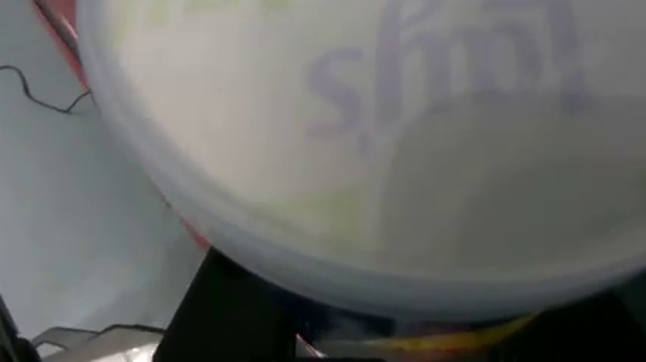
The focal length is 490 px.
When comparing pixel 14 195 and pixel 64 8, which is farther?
pixel 14 195

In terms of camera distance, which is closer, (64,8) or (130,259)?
(64,8)

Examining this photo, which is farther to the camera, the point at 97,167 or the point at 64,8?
the point at 97,167

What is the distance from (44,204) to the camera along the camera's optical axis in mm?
1285

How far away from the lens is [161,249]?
1216 millimetres

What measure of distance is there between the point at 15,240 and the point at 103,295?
11.29 inches

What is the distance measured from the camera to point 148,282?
3.914ft

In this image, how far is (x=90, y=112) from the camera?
1.360 meters

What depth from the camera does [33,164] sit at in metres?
1.328

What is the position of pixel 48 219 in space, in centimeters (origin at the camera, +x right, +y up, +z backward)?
(-69.6, -9.7, -127.2)

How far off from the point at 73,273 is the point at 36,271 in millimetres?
96

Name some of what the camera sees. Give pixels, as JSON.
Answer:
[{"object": "white lid", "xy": [430, 73]}]

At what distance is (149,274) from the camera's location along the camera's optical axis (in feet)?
3.936

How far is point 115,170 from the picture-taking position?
130.1cm

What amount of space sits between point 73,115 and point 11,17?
16.96 inches

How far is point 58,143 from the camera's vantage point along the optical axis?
4.407 ft

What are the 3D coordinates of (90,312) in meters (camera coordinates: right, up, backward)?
(-0.544, -0.306, -1.186)

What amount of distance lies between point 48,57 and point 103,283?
2.330 ft
